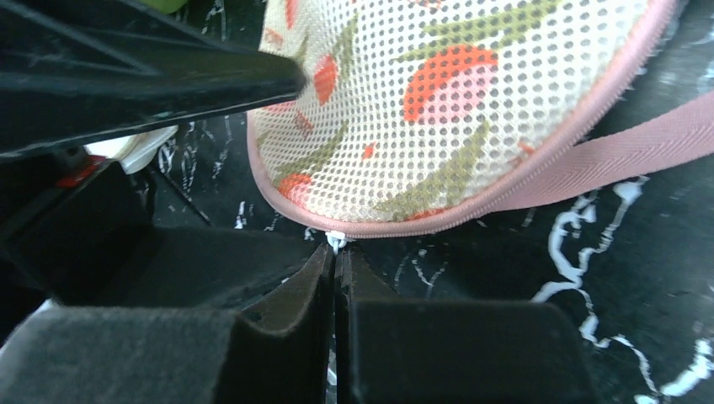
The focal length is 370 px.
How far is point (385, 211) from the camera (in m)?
0.12
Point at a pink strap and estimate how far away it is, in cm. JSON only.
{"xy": [670, 140], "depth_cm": 12.4}
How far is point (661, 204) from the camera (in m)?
0.13
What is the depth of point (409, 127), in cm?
11.5
